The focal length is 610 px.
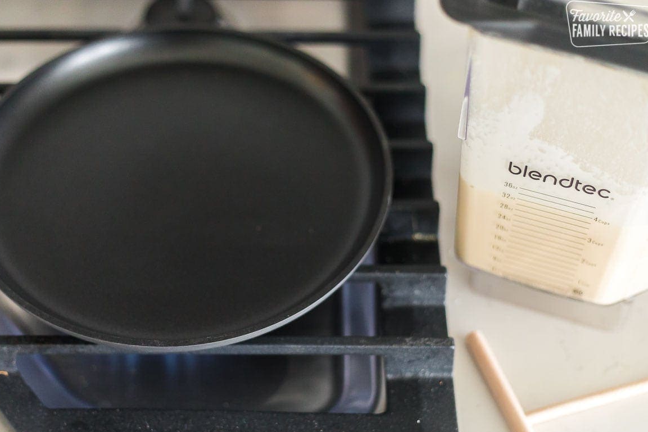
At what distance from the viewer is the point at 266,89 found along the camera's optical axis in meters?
0.61

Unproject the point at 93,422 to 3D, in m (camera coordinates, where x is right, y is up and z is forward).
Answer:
(-0.16, -0.15, 0.43)

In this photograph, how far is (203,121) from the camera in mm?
600

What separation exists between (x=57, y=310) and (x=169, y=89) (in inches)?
10.5

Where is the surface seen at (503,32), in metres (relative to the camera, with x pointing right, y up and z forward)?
(0.10, 0.10, 0.34)

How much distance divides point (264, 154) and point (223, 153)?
4cm

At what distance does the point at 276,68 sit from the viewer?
2.04ft

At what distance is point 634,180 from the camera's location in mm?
365

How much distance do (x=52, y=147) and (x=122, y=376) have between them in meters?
0.23

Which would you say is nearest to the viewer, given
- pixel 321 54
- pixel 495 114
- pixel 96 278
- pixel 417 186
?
pixel 495 114

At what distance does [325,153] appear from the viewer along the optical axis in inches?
21.9

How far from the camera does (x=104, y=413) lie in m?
0.44

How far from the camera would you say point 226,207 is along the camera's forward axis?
529 mm

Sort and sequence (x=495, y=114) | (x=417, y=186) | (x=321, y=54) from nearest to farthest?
(x=495, y=114) < (x=417, y=186) < (x=321, y=54)

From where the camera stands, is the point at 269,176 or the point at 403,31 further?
the point at 403,31

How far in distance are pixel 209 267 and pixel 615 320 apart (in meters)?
0.33

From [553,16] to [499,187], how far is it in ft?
0.39

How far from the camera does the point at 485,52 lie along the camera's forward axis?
357mm

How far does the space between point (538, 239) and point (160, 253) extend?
0.29 m

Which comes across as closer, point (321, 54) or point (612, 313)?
point (612, 313)

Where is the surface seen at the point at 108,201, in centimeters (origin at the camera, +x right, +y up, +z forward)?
(-19, 1, 53)

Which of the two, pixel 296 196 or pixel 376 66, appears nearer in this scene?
pixel 296 196

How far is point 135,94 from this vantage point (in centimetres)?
62
